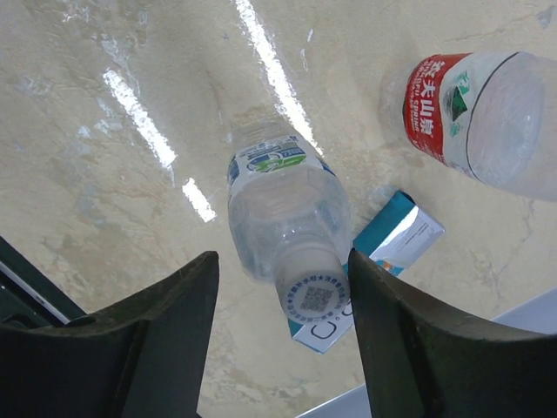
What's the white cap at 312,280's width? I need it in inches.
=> 1.1 in
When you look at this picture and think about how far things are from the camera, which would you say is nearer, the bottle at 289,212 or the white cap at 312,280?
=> the white cap
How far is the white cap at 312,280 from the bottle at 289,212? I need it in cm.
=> 4.0 cm
